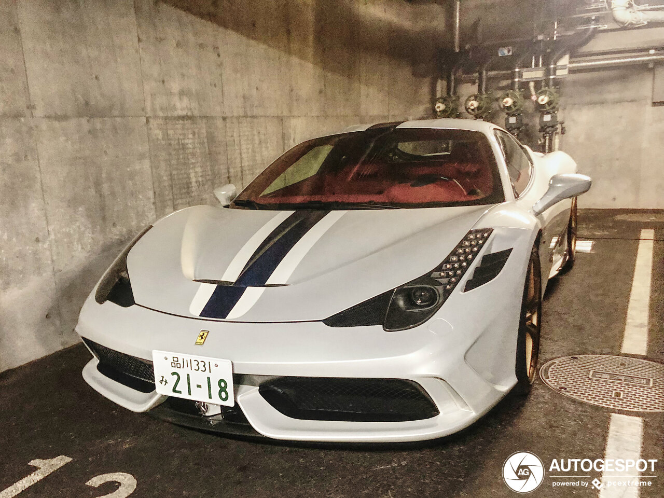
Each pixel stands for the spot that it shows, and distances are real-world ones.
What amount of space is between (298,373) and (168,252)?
976mm

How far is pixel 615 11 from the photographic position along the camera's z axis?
7.07 metres

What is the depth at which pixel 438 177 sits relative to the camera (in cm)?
268

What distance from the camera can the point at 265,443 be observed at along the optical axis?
1.92 m

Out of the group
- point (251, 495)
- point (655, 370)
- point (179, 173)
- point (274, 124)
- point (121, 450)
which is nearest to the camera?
point (251, 495)

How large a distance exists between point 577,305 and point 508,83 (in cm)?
570

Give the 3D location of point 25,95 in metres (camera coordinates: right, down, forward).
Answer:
(-1.67, -0.84, 3.02)

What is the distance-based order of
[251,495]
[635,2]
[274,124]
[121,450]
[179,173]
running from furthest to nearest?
[635,2] > [274,124] > [179,173] > [121,450] > [251,495]

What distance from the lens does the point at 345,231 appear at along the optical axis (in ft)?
7.32

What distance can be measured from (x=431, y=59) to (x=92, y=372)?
26.0 ft

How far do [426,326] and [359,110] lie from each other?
5959mm

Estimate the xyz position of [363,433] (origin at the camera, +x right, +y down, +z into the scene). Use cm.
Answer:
(10, 56, 168)

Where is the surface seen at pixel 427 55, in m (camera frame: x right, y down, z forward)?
(1.52, -3.07, 8.82)

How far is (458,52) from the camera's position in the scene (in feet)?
27.8

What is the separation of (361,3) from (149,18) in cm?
400

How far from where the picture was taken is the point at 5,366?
9.87ft

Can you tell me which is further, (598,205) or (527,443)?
(598,205)

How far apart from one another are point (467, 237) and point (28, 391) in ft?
7.30

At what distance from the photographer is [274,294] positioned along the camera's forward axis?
1918 millimetres

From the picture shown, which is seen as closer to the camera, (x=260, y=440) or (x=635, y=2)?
(x=260, y=440)

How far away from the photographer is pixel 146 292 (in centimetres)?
212

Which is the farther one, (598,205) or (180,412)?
(598,205)

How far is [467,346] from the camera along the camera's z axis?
1729 mm
